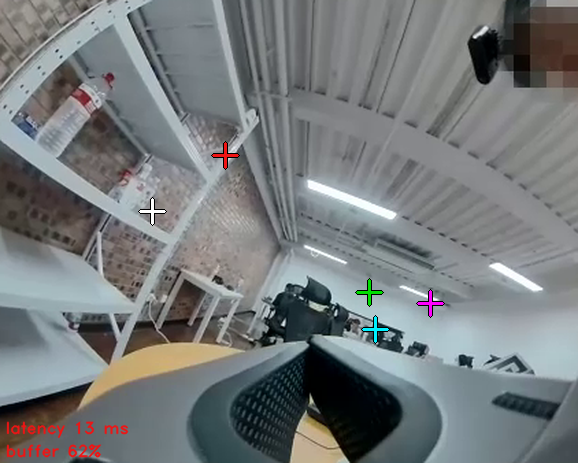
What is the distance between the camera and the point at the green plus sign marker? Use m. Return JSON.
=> {"value_m": 4.34}
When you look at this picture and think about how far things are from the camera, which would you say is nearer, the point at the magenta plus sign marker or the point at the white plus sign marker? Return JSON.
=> {"value": "point at the white plus sign marker"}
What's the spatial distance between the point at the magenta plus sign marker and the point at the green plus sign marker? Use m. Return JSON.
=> {"value_m": 1.59}
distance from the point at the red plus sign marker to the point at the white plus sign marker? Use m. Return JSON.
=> {"value_m": 0.84}
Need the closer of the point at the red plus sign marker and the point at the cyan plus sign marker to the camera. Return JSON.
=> {"value": "point at the red plus sign marker"}
